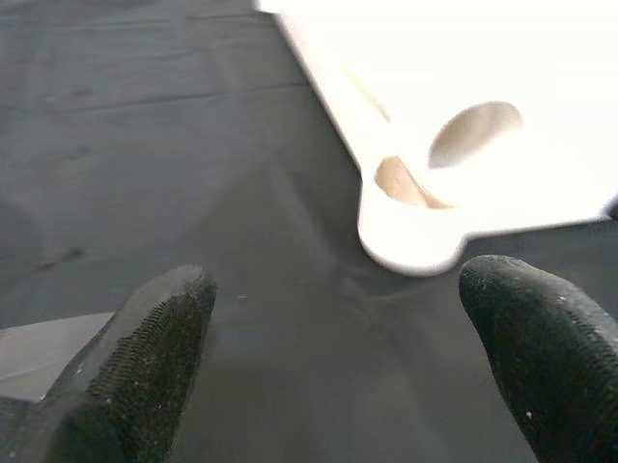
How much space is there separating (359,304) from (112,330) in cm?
17.7

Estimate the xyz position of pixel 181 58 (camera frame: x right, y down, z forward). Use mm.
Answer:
(-144, -186, 431)

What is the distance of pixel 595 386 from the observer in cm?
6.1

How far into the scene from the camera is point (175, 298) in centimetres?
8.0

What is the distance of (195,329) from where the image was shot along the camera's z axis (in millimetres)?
86

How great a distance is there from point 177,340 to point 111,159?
0.279 m

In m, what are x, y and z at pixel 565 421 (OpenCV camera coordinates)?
(0.042, 0.033, 0.066)

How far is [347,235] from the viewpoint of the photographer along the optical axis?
0.879 feet

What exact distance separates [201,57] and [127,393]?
442mm

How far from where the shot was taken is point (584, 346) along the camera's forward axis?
0.064m

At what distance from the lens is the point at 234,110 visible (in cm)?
36.4

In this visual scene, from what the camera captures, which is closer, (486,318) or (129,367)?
(129,367)

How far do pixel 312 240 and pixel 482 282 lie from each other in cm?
17.8

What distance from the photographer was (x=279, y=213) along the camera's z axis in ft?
0.918

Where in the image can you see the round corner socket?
(406, 241)

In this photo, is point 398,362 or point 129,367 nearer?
point 129,367

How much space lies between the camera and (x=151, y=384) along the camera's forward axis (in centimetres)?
6.6

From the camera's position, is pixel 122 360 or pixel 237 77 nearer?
pixel 122 360
